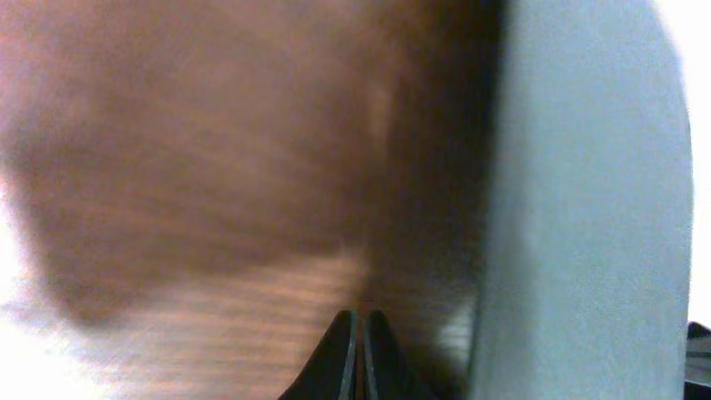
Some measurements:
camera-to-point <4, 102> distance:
6.3 cm
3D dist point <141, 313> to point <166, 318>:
0.6 cm
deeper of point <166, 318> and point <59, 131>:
point <166, 318>
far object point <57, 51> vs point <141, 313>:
point <141, 313>
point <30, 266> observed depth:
7.2 cm
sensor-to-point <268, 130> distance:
9.2 cm
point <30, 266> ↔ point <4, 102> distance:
3.2 cm
